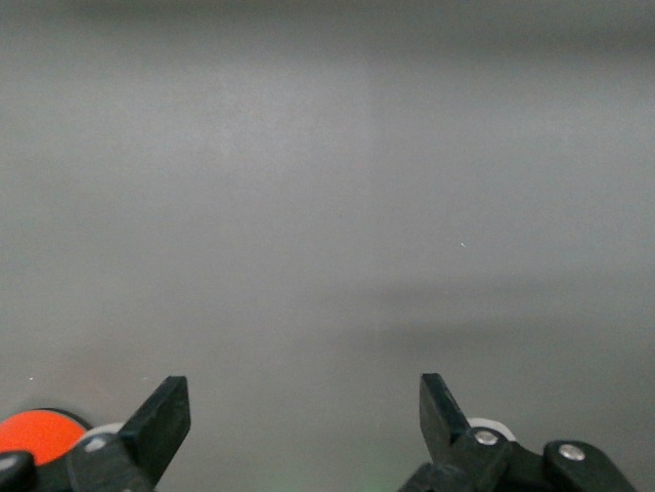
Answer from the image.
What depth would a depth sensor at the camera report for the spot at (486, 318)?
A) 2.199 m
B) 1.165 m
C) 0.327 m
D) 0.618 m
D

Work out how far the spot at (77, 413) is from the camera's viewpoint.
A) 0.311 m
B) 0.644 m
B

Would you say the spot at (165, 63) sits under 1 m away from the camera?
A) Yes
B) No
A

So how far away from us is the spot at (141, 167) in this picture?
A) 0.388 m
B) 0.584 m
B

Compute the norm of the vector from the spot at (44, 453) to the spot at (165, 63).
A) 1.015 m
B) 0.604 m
B

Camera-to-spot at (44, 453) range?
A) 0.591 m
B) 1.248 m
A

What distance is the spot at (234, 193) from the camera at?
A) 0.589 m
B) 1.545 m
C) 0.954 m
A

